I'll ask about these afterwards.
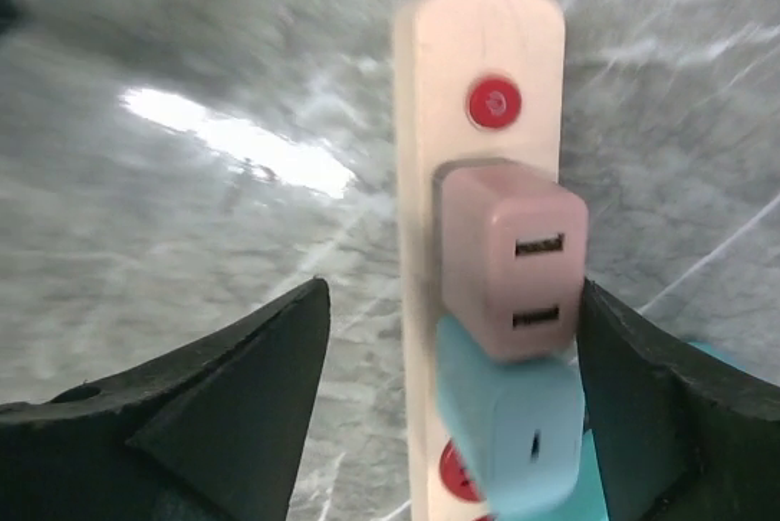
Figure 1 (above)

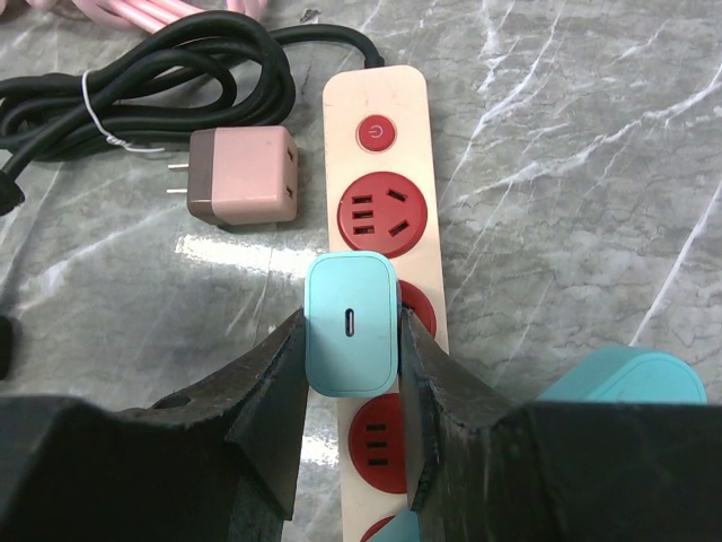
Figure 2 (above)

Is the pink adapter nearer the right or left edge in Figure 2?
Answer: left
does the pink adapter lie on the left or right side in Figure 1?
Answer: right
